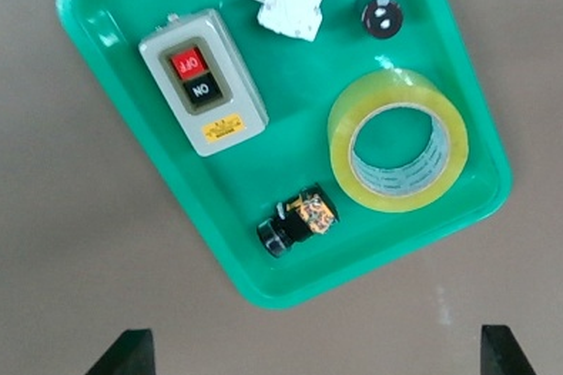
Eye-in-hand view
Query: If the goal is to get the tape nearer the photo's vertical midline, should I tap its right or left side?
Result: right
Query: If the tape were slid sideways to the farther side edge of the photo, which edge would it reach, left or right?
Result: left
